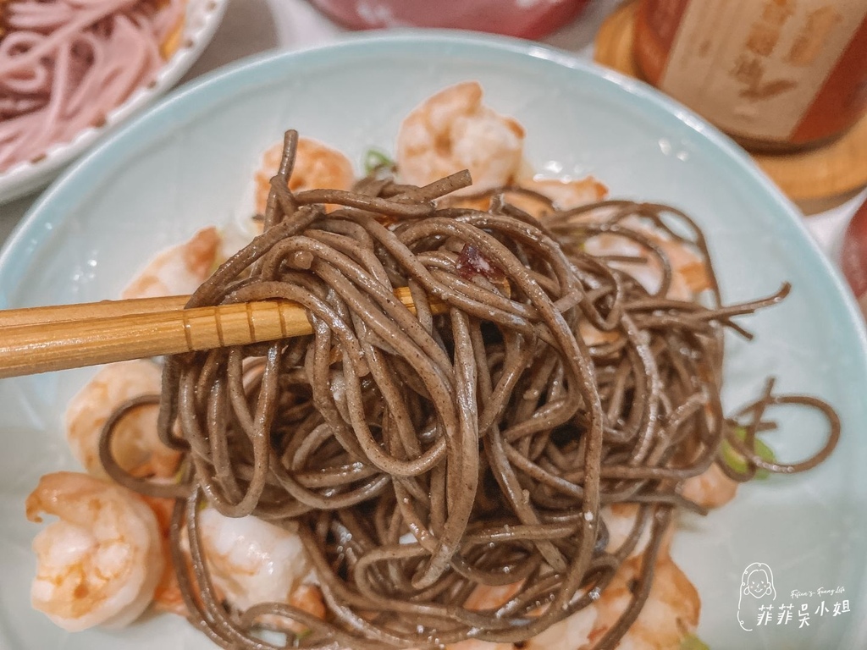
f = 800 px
**the depth at pixel (738,542)?**
19 centimeters.

**Distance of the cooked shrimp @ (94,551) relative to the chopped green onion @ (741,459)?**
16 centimeters.

**Is the chopped green onion @ (741,459) nearer than 14 centimeters to the camera or not?**
No.

**How far away from the viewer does the cooked shrimp @ (94,551) sit?**
18 centimeters.

